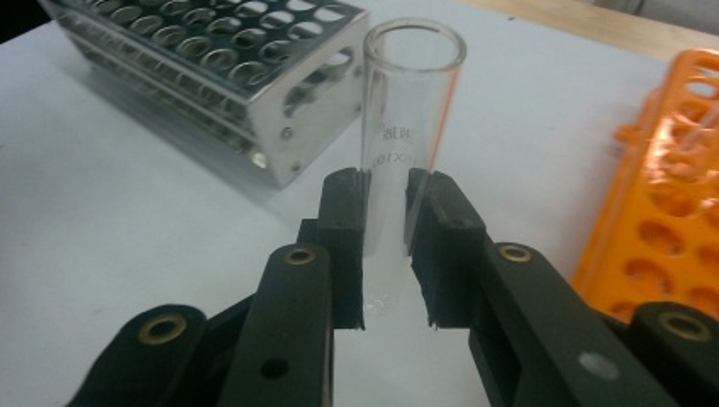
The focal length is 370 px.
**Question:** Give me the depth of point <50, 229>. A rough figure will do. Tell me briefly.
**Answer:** The z-distance from the camera to point <50, 229> is 235 millimetres.

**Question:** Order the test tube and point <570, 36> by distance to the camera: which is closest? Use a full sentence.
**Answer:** Measured from the camera, the closer of the test tube and point <570, 36> is the test tube.

